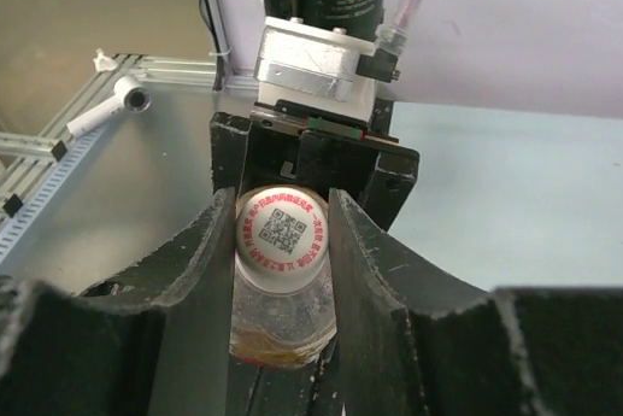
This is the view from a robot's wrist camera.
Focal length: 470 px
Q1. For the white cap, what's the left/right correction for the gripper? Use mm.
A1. Left 1 mm.

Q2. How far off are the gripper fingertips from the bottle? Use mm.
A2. 39 mm.

